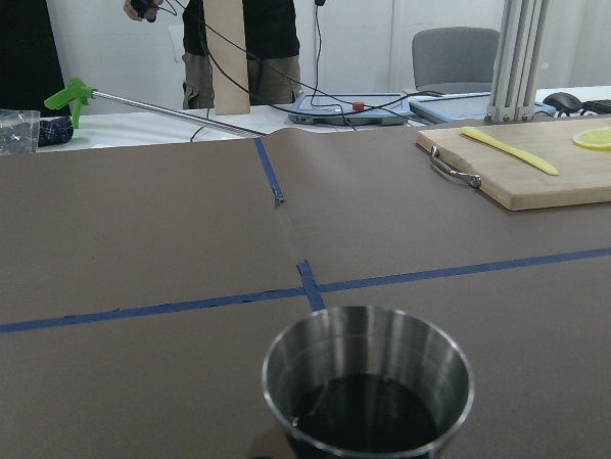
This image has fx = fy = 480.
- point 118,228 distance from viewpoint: 44.3 cm
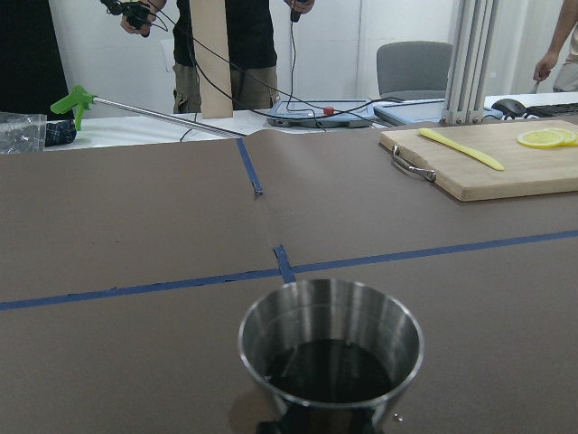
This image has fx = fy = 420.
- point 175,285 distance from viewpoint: 33.2 cm
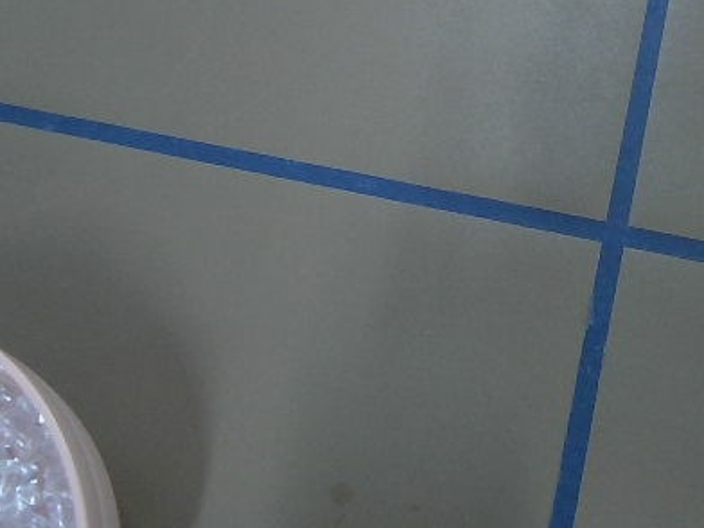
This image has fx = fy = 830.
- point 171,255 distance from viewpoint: 41.4 cm
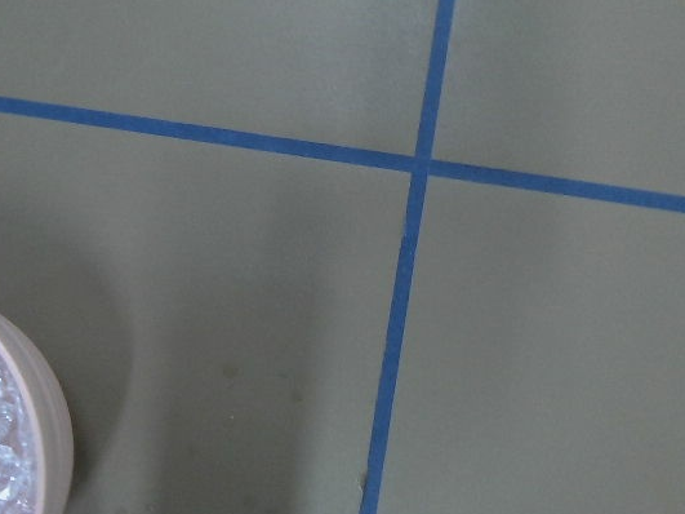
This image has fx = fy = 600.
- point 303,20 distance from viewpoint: 37.9 cm
